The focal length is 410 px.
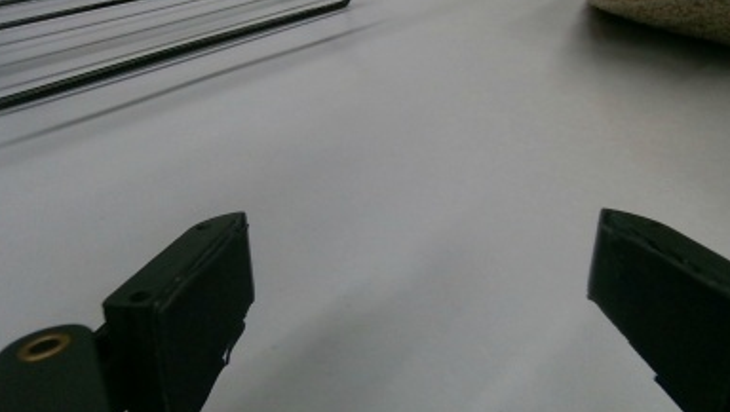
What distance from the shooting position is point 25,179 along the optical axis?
16.4 cm

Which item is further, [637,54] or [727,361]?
[637,54]

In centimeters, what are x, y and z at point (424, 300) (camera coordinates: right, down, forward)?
(2.1, 3.3, 14.5)

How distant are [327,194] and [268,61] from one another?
0.096 m

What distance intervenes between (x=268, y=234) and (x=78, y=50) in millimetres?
155

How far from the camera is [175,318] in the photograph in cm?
6.5

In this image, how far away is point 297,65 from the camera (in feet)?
0.729

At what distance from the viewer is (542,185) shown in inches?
7.18

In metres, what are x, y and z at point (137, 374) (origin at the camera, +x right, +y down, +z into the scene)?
(-0.035, 0.026, 0.064)

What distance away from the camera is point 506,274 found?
0.503 ft

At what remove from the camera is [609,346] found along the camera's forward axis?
13.9cm

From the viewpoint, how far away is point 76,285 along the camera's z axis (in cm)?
14.0

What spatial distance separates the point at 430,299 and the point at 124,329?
103mm

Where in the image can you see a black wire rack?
(118, 37)

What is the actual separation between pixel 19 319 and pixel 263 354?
0.077 meters

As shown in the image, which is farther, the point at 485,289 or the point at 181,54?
the point at 181,54

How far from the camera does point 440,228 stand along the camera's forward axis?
6.46 inches

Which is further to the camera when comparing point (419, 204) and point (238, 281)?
point (419, 204)
